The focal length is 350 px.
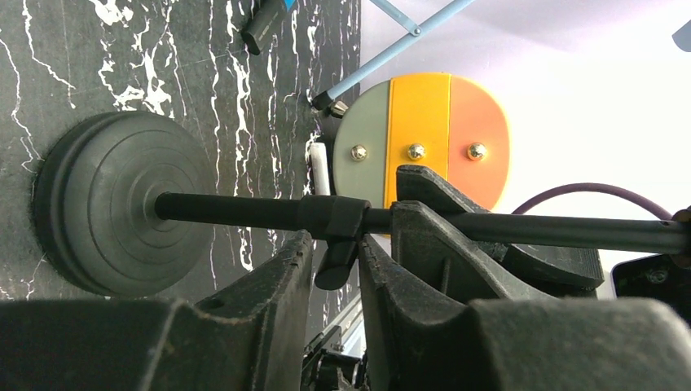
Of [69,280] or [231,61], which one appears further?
[231,61]

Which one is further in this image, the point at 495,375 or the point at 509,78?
the point at 509,78

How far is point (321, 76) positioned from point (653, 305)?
1.666 ft

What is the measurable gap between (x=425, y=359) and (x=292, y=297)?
0.167 feet

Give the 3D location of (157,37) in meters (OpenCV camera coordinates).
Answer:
(-0.119, -0.106, 0.229)

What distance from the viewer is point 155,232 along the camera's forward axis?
21.0cm

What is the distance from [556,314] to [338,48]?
1.942 feet

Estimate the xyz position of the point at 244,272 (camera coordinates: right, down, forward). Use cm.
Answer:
(-8.9, 6.9, 33.2)

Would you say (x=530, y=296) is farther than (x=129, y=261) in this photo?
No

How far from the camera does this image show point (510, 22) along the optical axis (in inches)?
25.38

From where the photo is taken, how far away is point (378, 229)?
0.16m

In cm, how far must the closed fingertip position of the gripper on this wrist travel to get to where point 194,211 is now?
8.8

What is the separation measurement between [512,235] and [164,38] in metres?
0.24

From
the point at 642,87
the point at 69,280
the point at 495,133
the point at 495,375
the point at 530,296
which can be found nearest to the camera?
the point at 495,375

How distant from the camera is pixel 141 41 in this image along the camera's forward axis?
0.714 ft

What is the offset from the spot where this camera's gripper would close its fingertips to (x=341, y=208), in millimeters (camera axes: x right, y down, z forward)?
(4, -14, 8)

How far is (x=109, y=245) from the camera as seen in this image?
184 millimetres

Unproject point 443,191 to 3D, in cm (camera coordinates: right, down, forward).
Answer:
(4.3, -0.3, 14.5)

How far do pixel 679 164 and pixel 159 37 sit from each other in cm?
75.9

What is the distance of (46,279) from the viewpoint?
0.17 metres

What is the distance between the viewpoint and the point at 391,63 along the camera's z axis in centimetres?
71.8

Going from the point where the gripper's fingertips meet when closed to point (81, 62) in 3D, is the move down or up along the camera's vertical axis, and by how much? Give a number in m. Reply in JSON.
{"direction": "up", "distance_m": 0.090}

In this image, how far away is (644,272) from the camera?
0.19 meters

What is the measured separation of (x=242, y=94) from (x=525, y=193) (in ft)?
1.80

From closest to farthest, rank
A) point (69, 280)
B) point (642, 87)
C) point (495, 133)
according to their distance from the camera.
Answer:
point (69, 280)
point (495, 133)
point (642, 87)

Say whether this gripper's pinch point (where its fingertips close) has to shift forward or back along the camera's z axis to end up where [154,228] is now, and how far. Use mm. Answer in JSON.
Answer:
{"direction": "forward", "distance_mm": 55}

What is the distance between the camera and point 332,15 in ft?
1.76
